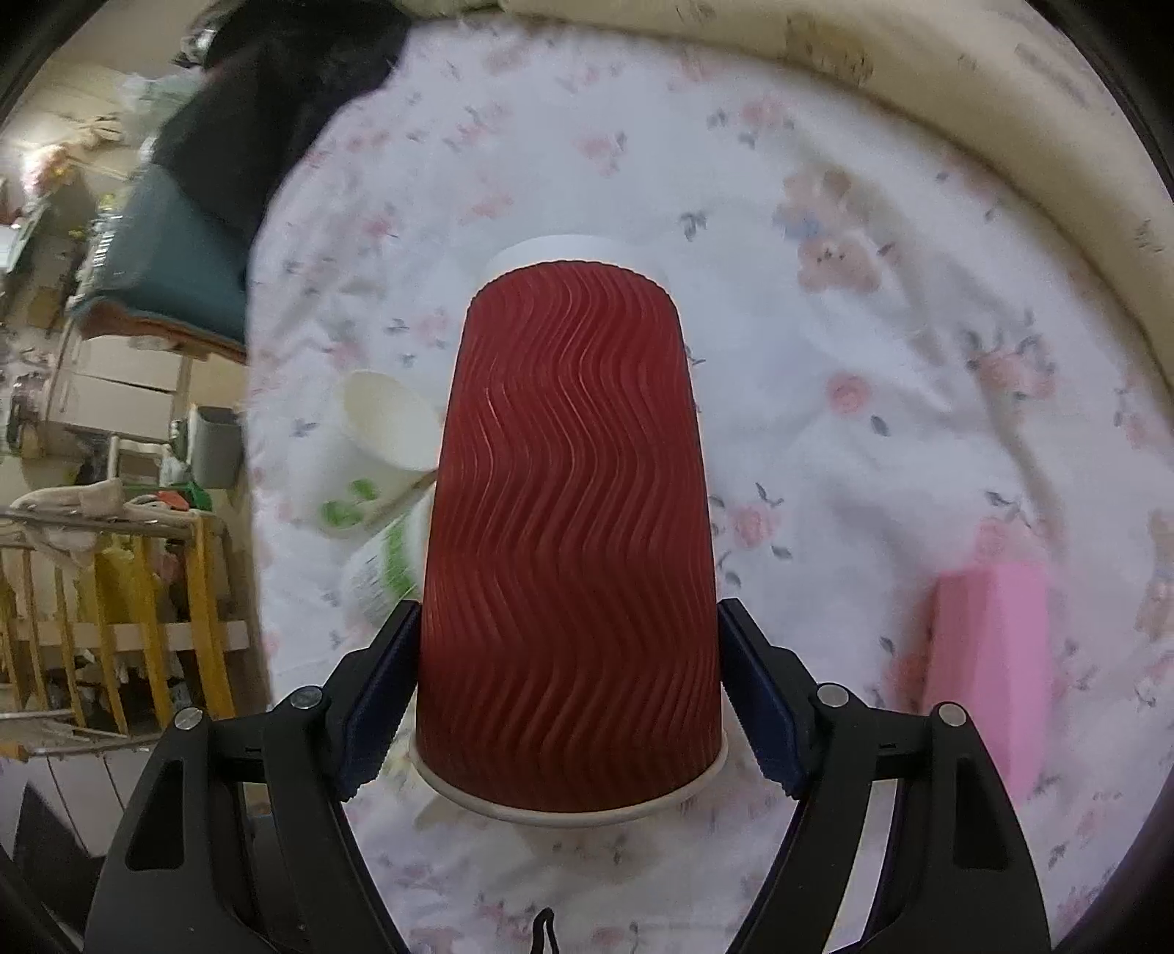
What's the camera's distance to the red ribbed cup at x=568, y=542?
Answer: 3.3 in
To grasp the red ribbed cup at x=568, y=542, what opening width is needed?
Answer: 2.5 in
